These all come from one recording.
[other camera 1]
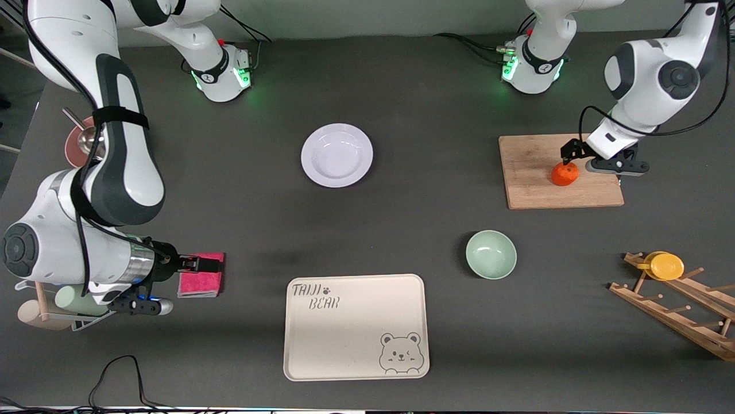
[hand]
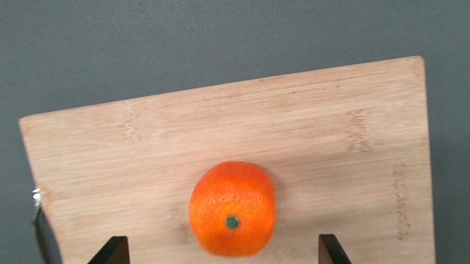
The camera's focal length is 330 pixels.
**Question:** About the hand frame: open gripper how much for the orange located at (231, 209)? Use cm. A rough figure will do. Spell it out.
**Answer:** Six centimetres

